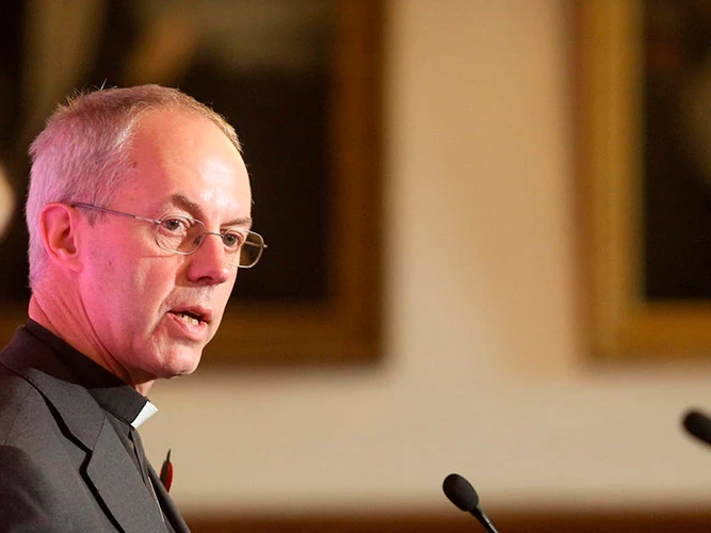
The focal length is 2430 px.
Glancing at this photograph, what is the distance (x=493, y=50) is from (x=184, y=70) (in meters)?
1.59

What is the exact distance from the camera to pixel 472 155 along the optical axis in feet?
39.6

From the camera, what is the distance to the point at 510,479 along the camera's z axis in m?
12.0

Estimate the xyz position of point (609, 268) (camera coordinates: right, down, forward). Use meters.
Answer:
(1.25, 0.01, 12.01)

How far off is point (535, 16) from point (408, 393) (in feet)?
6.58

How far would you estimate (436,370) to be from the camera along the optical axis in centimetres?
1193

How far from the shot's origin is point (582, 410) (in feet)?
39.6

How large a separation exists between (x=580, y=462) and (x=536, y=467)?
0.74 ft

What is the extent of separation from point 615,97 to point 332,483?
7.75 ft

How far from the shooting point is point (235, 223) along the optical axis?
17.6 feet

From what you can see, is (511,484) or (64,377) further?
(511,484)

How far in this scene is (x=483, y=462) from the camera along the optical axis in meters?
11.9

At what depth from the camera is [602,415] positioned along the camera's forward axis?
476 inches

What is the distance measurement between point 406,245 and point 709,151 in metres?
1.65

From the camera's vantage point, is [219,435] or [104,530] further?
[219,435]

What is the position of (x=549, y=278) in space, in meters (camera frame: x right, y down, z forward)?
(0.96, 0.06, 12.10)

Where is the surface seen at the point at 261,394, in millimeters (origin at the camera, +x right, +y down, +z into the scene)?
(-454, 621, 11746)

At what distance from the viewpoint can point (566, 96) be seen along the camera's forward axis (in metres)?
12.2

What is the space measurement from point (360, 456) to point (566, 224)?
1.57 m

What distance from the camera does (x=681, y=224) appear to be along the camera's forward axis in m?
12.3

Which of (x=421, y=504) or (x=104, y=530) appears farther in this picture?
(x=421, y=504)
